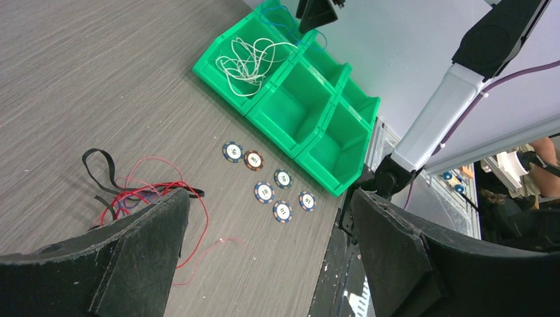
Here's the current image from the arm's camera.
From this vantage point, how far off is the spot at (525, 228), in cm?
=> Maybe 216cm.
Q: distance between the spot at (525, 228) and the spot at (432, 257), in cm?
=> 282cm or so.
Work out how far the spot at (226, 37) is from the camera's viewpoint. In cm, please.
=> 49cm from the camera.
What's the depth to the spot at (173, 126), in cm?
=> I'd say 46cm.
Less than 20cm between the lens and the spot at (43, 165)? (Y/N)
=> N
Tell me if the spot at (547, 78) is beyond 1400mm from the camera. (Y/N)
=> N
